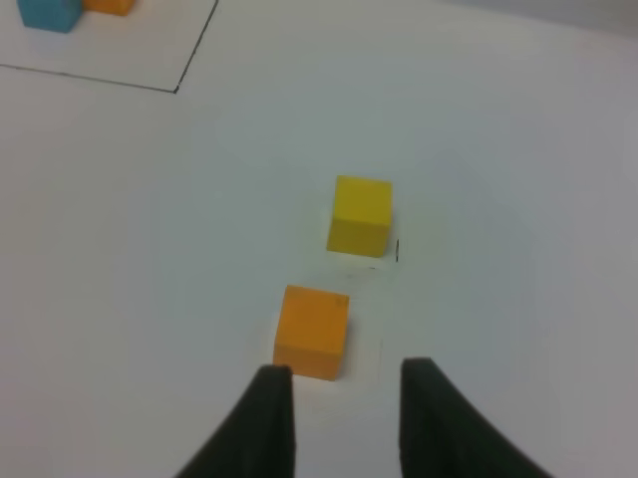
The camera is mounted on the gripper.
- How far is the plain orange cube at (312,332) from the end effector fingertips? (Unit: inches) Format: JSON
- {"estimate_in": 9.2}
